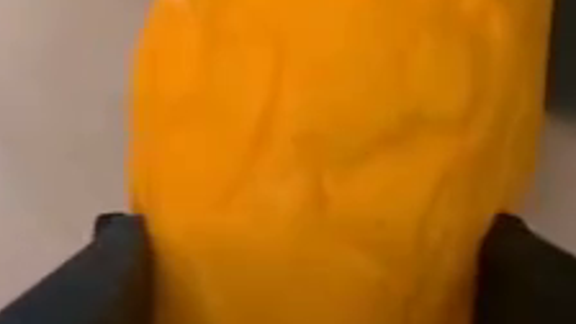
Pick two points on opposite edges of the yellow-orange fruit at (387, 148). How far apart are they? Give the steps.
True size ≈ 5.2 cm
Edge pixels: (131, 118), (534, 166)
Size in the image = √((534 - 131)² + (166 - 118)²) = 406 px
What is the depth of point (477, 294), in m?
0.100
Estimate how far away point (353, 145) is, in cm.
9.5
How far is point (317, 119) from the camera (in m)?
0.095
